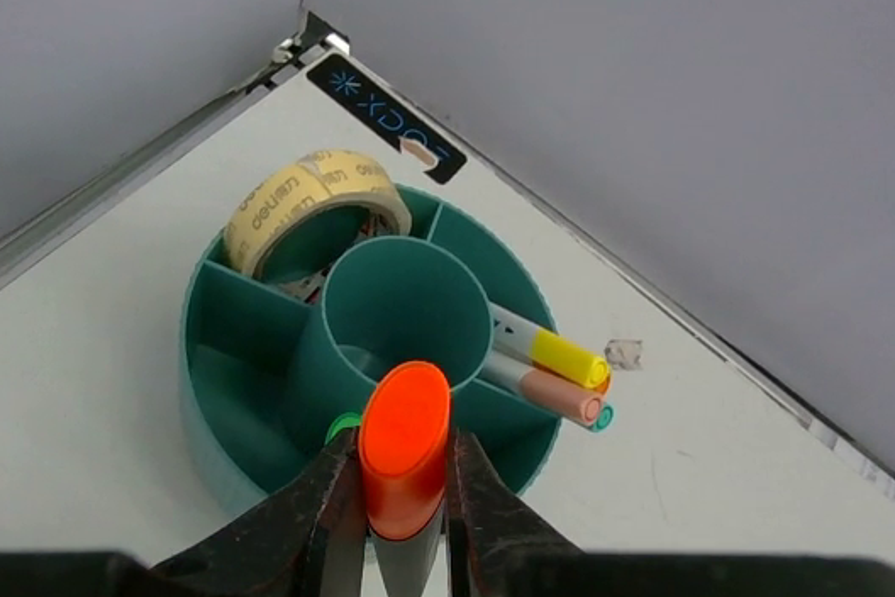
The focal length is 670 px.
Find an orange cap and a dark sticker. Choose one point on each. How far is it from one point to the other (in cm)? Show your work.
Orange cap: at (404, 423), depth ≈ 12.7 cm
Dark sticker: at (336, 77), depth ≈ 42.0 cm
Offset in the image plane ≈ 20.4 cm
Depth offset = 42.0 - 12.7 = 29.3 cm
Straight-line distance = √(offset in the image plane² + depth offset²) = √(20.4² + 29.3²) = 35.7 cm
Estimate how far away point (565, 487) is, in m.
0.36
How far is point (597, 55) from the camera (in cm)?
37.3
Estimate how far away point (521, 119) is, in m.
0.43
